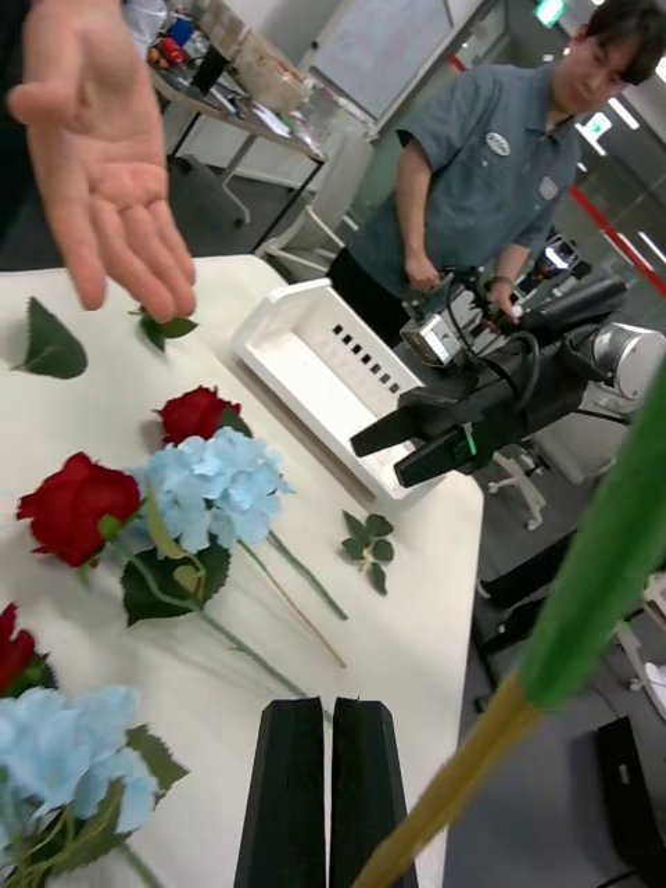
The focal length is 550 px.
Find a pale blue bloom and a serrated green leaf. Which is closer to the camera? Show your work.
Pale blue bloom: pixel (229, 486), depth: about 47.0 cm
Serrated green leaf: pixel (49, 347), depth: about 53.9 cm
Comparison: 47.0 < 53.9
Closer: pale blue bloom
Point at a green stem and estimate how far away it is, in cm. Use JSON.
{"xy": [332, 602], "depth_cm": 61.4}
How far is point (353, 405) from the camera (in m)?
0.99
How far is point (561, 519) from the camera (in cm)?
417.0
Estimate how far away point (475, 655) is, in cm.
220.7
